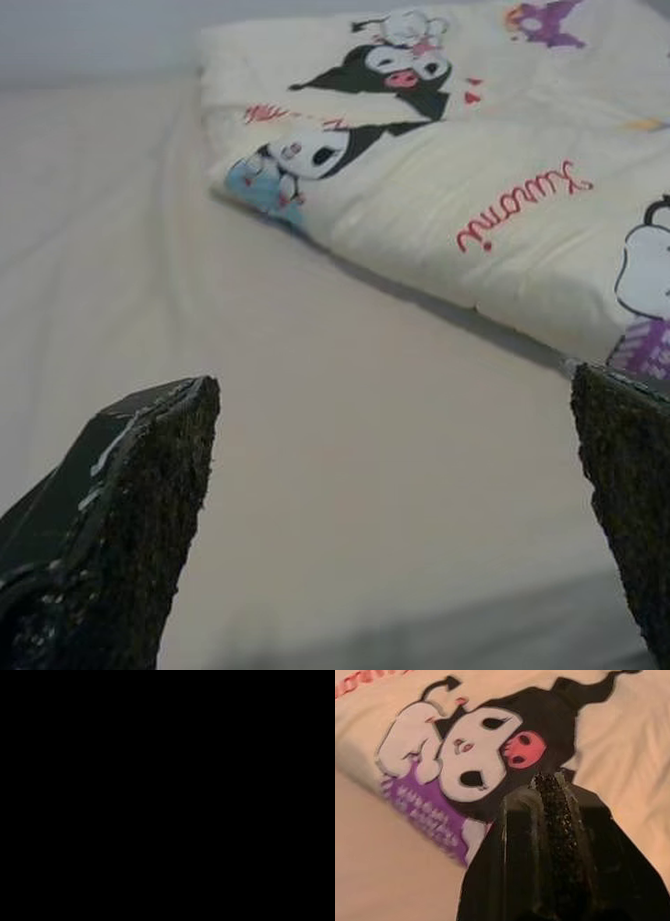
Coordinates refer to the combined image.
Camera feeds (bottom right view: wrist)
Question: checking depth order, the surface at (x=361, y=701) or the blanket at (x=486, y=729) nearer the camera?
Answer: The blanket at (x=486, y=729).

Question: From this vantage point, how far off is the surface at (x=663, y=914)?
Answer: 65 mm.

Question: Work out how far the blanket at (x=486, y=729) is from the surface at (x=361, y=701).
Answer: 162 mm.

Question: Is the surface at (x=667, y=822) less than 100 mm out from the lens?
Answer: No.

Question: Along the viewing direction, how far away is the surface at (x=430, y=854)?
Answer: 410 mm.

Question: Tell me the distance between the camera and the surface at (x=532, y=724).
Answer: 338 mm.

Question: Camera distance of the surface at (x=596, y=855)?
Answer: 69 mm.

